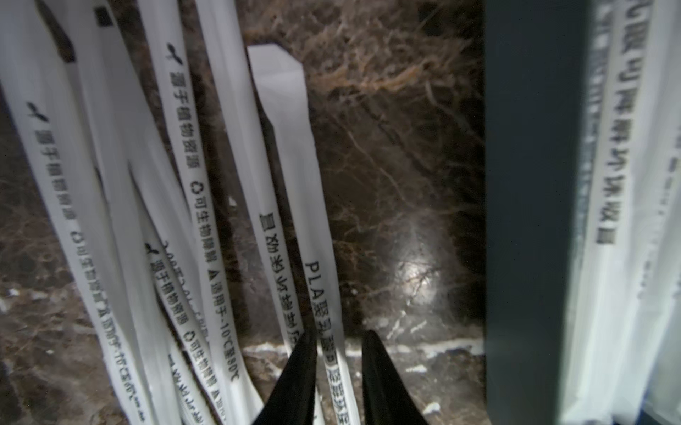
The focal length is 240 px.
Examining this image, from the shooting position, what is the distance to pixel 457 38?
7.2cm

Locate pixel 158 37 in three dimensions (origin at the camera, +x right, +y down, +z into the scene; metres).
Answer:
(-0.052, -0.047, 0.070)

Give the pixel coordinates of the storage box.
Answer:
[531,184]

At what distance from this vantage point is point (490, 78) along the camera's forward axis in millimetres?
70

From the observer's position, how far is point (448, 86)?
7.5 cm

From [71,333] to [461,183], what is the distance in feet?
0.563

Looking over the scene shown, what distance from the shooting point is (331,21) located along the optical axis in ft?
0.235

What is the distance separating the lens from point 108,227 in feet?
0.270

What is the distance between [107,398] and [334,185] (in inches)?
5.73

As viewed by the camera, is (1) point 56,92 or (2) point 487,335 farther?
(2) point 487,335

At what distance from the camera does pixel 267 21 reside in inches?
2.84

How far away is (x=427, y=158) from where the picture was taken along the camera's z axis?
8.1 centimetres

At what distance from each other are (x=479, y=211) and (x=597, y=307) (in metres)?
0.049

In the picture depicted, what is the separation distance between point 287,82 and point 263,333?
0.092 meters

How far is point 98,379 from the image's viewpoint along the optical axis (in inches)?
4.34

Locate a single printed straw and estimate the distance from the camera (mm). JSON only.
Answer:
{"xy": [317, 279], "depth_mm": 91}

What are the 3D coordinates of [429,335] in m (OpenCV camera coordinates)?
(0.040, 0.051, 0.099)

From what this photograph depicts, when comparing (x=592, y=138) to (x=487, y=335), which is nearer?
(x=592, y=138)

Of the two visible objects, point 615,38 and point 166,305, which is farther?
point 166,305
